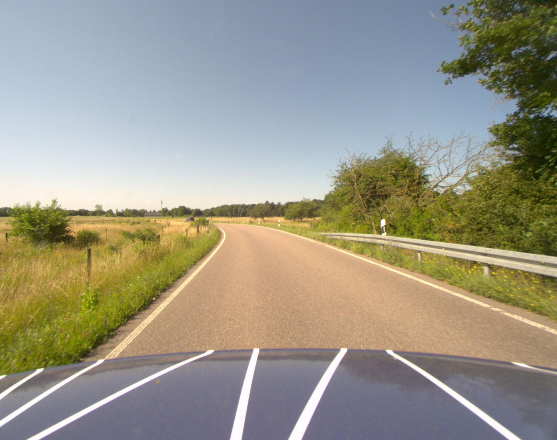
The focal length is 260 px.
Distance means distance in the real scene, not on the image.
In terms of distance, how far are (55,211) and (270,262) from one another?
18.2m

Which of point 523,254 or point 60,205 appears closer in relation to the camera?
point 523,254

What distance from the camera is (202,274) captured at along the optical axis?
7492 mm

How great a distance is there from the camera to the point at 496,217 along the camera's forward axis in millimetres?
7348

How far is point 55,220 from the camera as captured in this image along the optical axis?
16662 millimetres

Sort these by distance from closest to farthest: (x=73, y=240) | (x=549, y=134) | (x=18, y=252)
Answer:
(x=549, y=134)
(x=18, y=252)
(x=73, y=240)

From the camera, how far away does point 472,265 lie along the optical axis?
562cm

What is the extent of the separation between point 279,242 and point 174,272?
8.66 metres

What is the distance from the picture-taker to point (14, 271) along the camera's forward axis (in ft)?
31.4

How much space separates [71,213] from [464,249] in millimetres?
24225

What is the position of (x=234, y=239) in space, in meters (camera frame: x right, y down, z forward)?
(-3.42, 1.42, 19.09)

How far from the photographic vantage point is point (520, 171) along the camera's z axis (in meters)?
7.87

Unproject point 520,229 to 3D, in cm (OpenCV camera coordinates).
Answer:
(599, 25, 707)

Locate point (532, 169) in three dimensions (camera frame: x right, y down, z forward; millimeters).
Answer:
(6489, -1311, 7311)

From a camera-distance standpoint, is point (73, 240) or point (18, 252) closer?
point (18, 252)

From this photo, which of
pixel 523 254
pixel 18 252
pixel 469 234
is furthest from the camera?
pixel 18 252

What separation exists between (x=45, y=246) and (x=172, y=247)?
11481 millimetres

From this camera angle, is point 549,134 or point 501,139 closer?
point 549,134

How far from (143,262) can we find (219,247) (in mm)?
5230

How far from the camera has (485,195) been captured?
7930 millimetres

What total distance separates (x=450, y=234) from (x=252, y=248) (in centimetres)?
829

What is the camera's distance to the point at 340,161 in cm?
1814

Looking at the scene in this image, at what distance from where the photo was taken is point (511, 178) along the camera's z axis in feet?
28.3
